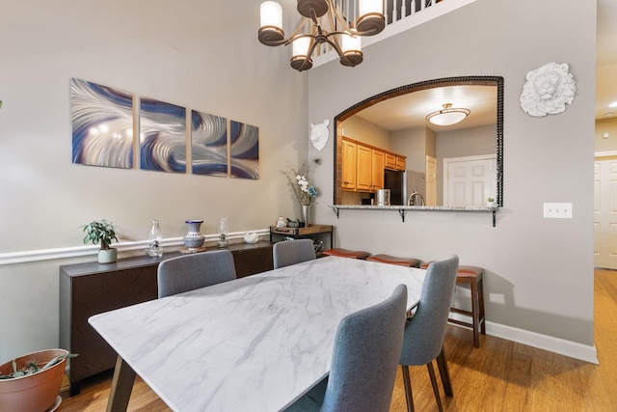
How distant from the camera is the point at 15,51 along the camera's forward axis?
1831mm

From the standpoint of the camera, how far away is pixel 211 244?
285cm

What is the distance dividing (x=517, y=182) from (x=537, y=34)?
4.02ft

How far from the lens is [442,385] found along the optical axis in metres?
1.85

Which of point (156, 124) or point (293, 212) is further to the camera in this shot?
point (293, 212)

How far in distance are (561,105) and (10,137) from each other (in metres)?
3.91

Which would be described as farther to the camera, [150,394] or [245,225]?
[245,225]

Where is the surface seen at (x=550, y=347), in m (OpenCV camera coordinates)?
(1.95, 1.14, 2.29)

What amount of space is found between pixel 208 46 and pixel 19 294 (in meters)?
2.52

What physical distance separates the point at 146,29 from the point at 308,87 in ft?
6.86

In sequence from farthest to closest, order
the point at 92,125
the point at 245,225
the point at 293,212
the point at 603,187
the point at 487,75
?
1. the point at 603,187
2. the point at 293,212
3. the point at 245,225
4. the point at 487,75
5. the point at 92,125

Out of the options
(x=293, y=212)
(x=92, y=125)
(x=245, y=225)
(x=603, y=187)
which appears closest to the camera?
(x=92, y=125)

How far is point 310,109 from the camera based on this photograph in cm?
394

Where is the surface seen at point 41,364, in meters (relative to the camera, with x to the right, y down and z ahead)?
(-1.51, 0.89, 1.61)

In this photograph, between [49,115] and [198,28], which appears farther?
[198,28]

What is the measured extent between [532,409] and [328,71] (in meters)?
3.78

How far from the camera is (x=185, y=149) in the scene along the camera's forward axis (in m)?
2.66

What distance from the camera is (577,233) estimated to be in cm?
218

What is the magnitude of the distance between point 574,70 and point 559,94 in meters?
0.18

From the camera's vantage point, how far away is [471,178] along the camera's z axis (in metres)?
5.73

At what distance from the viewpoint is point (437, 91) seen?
400cm

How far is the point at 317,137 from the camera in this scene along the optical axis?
12.6 feet

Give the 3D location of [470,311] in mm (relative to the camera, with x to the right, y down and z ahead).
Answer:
(1544, 999, 2707)
